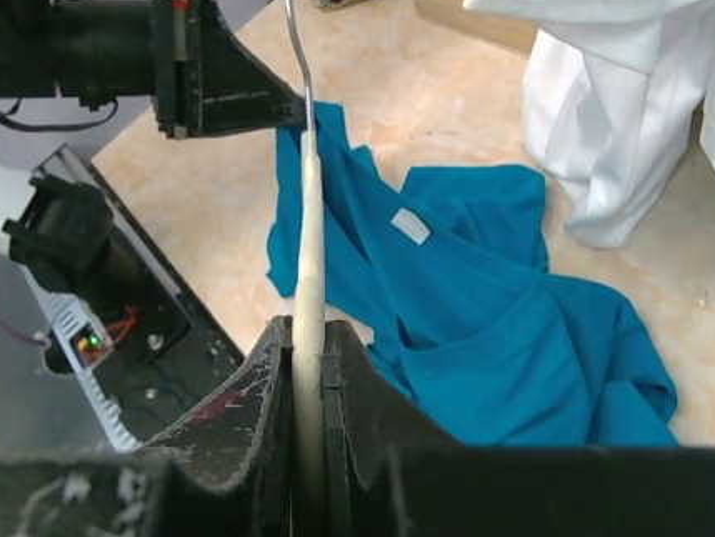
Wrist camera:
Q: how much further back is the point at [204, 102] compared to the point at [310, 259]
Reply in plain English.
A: The range offset of the point at [204, 102] beyond the point at [310, 259] is 9.7 inches.
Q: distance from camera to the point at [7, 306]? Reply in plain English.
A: The camera sees the point at [7, 306] at a depth of 28.5 inches.
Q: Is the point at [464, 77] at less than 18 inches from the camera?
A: no
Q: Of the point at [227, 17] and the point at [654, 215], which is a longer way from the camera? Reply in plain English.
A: Ranking the point at [227, 17] and the point at [654, 215] by depth, the farther comes out as the point at [227, 17].
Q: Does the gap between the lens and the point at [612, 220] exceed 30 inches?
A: no
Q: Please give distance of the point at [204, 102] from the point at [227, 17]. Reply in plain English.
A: Measured in 3D, the distance from the point at [204, 102] to the point at [227, 17] is 21.9 inches.
